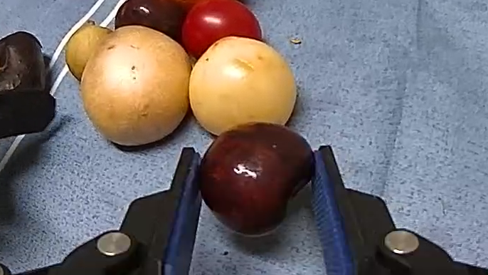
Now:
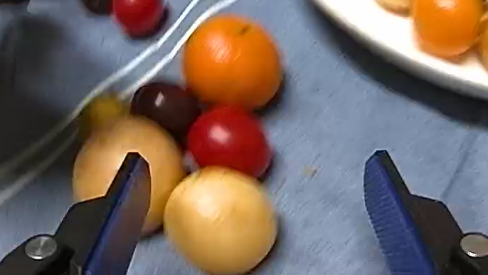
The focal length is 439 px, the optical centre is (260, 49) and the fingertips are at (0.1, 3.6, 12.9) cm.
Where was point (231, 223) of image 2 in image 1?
[262, 70]
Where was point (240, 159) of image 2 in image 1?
[241, 30]
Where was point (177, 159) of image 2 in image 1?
[182, 51]
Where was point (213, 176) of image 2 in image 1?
[227, 43]
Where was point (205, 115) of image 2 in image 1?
[192, 10]
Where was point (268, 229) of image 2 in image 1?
[290, 75]
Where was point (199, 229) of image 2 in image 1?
[233, 86]
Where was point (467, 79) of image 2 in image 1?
out of view
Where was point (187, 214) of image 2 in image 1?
[215, 81]
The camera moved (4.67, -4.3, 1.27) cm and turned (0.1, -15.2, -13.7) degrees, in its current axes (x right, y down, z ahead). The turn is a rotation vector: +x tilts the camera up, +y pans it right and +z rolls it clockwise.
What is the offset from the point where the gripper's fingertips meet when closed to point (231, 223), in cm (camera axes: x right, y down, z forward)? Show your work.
Same point in image 1: (262, 70)
Lens distortion: large, but it has little effect on this depth
Without the rotation = (262, 70) rotated by (-0.1, 15.2, 13.7) degrees = (375, 86)
Parallax in x = 375 − 231 = 144 px
Pixels from centre = 375 − 260 = 115 px
Depth = (focal length × move right − pixels from centre × move ahead) / parallax = (439 × 4.67 − 115 × 1.27) / 144 = (2050.13 − 146.05) / 144 = 1904.08 / 144 = 13.2 cm
Right of the camera ≈ -0.9 cm
Down from the camera ≈ 5.6 cm
From the fingertips = (right, down, depth) − fingertips = (-0.9, 5.6, 13.2) − (0.1, 3.6, 12.9) = (-1.0, 2.0, 0.3) cm
Would closing now pinch that exact spot? no
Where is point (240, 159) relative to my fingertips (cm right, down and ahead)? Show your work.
Same point in image 1: (241, 30)
Lens distortion: small
Without the rotation = (241, 30) rotated by (-0.1, 15.2, 13.7) degrees = (363, 40)
Parallax in x = 363 − 240 = 123 px
Pixels from centre = 363 − 260 = 103 px
Depth = (focal length × move right − pixels from centre × move ahead) / parallax = (439 × 4.67 − 103 × 1.27) / 123 = (2050.13 − 130.81) / 123 = 1919.32 / 123 = 15.6 cm
Right of the camera = (x − centre x) × depth / focal length = (240 − 260) × 15.6 / 439 = -0.7 cm
Down from the camera = (y − centre y) × depth / focal length = (159 − 49) × 15.6 / 439 = 3.9 cm
From the fingertips = (right, down, depth) − fingertips = (-0.7, 3.9, 15.6) − (0.1, 3.6, 12.9) = (-0.8, 0.3, 2.7) cm
Would closing now pinch that exact spot? no
